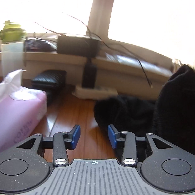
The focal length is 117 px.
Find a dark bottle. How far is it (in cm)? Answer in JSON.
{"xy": [89, 74], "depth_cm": 33.2}
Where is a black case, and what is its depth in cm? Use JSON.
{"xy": [49, 80], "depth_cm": 28.5}
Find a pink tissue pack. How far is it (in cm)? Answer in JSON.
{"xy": [8, 112], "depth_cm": 13.2}
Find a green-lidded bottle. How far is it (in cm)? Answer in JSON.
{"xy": [11, 51], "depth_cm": 25.3}
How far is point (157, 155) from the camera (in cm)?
6.2
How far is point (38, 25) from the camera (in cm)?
42.2
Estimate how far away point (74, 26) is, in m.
0.438
